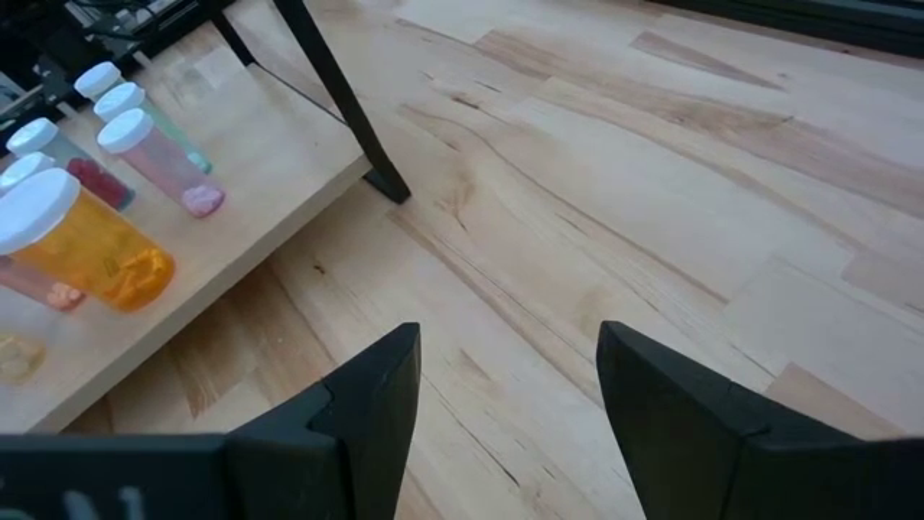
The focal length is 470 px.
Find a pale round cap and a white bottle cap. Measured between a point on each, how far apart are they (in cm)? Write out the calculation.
Pale round cap: pixel (123, 98), depth: about 25.8 cm
White bottle cap: pixel (123, 132), depth: about 23.6 cm
Difference across the image: about 3.0 cm
Depth difference = 25.8 - 23.6 = 2.2 cm
Total distance = sqrt(difference across the image^2 + depth difference^2) = sqrt(3.0^2 + 2.2^2) = 3.7 cm
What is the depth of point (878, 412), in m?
0.164
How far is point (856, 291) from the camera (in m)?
0.188
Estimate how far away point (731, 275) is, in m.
0.207
